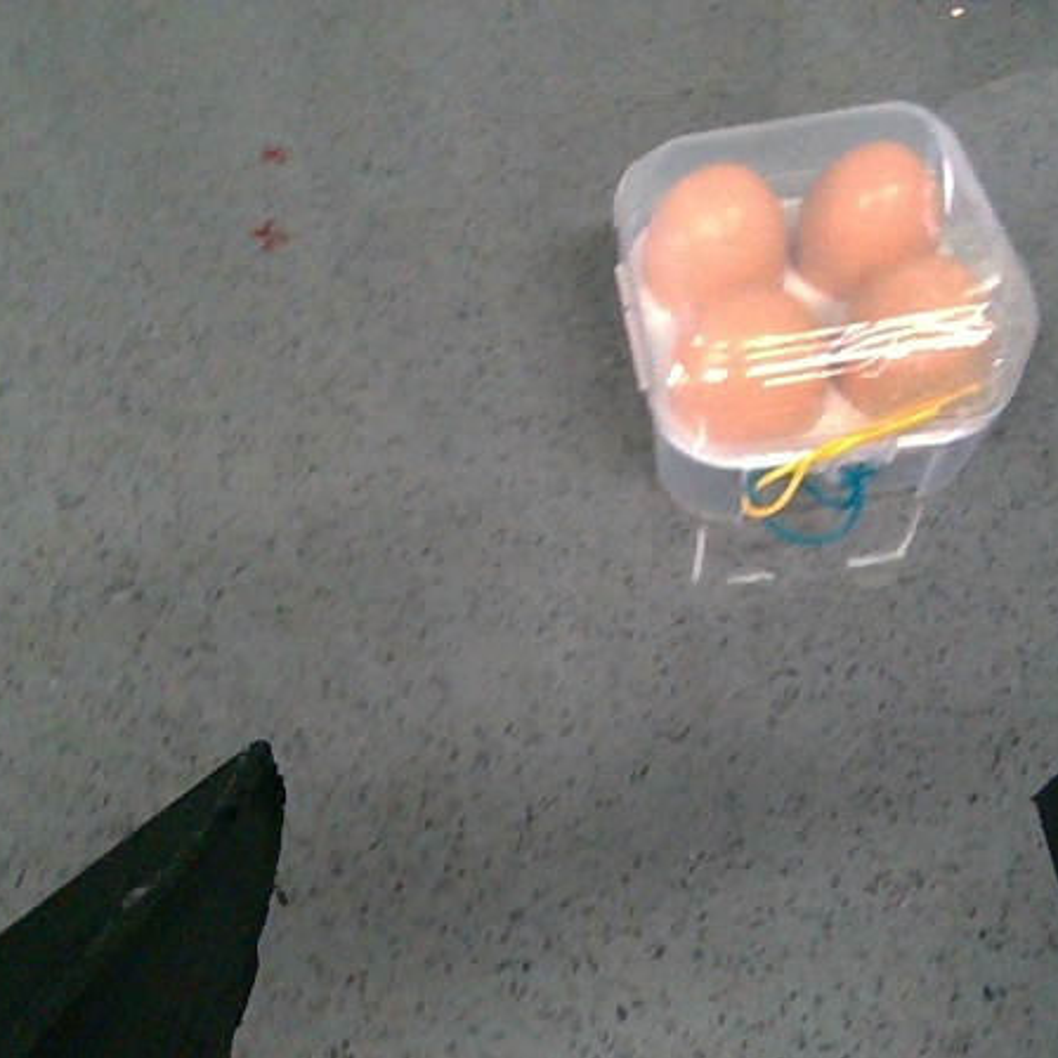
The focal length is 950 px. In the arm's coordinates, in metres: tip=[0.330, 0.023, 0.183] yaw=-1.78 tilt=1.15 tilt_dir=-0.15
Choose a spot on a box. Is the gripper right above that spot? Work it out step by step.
Box: at (867, 407)
Spot straight below the gripper: (680, 1026)
Offset right in the image ≈ 0.057 m
Offset up in the image ≈ 0.137 m
Image right, in the arm's axes = (cos(yaw), sin(yaw)) = (cos(-1.78), sin(-1.78)) = (-0.208, -0.978)
Image up, in the arm's axes = (-sin(yaw), cos(yaw)) = (0.978, -0.208)
Move = offset right × image right + offset up × image up = 0.057 × (-0.208, -0.978) + 0.137 × (0.978, -0.208) = (0.122, -0.084) m
New position = tip + move = (0.330, 0.023) + (0.122, -0.084) = (0.452, -0.061) m
Length of the move = √(0.122² + (-0.084)²) = 0.148 m
Lined up (within 0.02 m)? 0.148 ≥ 0.02, so no
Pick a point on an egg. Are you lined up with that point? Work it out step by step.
Egg: at (872, 211)
Spot straight below the gripper: (680, 1026)
Offset right in the image ≈ 0.065 m
Offset up in the image ≈ 0.190 m
Image right, in the arm's axes = (cos(yaw), sin(yaw)) = (cos(-1.78), sin(-1.78)) = (-0.208, -0.978)
Image up, in the arm's axes = (-sin(yaw), cos(yaw)) = (0.978, -0.208)
Move = offset right × image right + offset up × image up = 0.065 × (-0.208, -0.978) + 0.190 × (0.978, -0.208) = (0.172, -0.103) m
New position = tip + move = (0.330, 0.023) + (0.172, -0.103) = (0.502, -0.080) m
Length of the move = √(0.172² + (-0.103)²) = 0.200 m
Lined up (within 0.02 m)? 0.200 ≥ 0.02, so no
